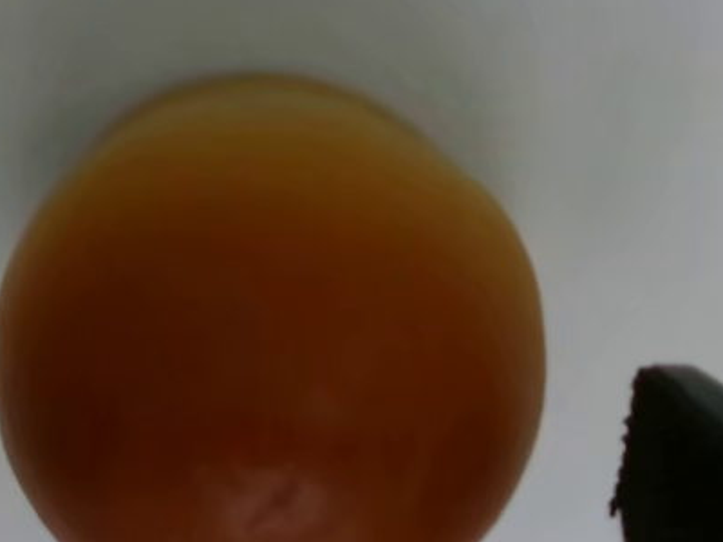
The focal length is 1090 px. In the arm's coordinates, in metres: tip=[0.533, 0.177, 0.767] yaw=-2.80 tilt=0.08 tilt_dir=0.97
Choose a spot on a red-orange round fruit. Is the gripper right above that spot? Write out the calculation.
Red-orange round fruit: at (268, 327)
Where the gripper would land: (280, 412)
Gap right in the picture ≈ -0.001 m
Gap up in the picture ≈ 0.015 m
Picture right, in the arm's axes = (cos(yaw), sin(yaw)) = (cos(-2.80), sin(-2.80)) = (-0.942, -0.335)
Picture up, in the arm's axes = (-sin(yaw), cos(yaw)) = (0.335, -0.942)
Move = gap right * picture right + gap up * picture up = -0.001 * (-0.942, -0.335) + 0.015 * (0.335, -0.942) = (0.006, -0.014) m
Target = tip + move = (0.533, 0.177) + (0.006, -0.014) = (0.539, 0.163) m
Length of the move = sqrt(0.006^2 + (-0.014)^2) = 0.015 m
Lined up (within 0.02 m)? 0.015 < 0.02, so yes
